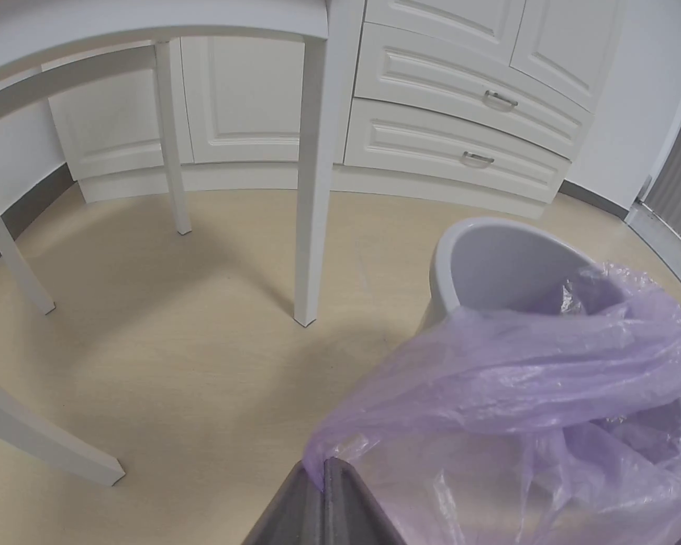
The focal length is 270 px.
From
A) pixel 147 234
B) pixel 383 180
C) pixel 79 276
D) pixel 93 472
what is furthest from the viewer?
pixel 383 180

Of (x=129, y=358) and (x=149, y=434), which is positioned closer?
(x=149, y=434)

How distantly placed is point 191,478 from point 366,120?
79.7cm

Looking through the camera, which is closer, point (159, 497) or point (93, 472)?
point (93, 472)

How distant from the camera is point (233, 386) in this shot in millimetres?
309

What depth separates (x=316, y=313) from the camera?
429 mm

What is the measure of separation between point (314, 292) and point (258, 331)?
0.10 metres

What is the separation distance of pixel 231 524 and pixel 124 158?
856mm

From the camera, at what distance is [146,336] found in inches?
13.50

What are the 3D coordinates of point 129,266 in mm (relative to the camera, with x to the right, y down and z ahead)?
(-420, -27, 454)

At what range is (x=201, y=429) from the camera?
25.8cm

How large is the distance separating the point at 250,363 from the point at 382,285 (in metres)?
0.28

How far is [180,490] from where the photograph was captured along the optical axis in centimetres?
19.9

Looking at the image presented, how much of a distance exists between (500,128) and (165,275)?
927 millimetres

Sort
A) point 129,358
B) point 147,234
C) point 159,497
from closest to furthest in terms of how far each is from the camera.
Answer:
point 159,497 → point 129,358 → point 147,234

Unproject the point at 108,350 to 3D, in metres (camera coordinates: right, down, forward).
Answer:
(-0.351, 0.103, 0.311)

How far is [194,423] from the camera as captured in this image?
0.861ft

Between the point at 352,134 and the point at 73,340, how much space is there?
756mm

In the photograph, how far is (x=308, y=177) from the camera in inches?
10.36

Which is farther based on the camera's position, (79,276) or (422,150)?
(422,150)

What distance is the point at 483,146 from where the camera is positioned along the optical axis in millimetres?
739

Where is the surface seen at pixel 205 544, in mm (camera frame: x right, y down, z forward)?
(-132, 263, 163)

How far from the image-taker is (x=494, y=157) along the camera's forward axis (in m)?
0.76
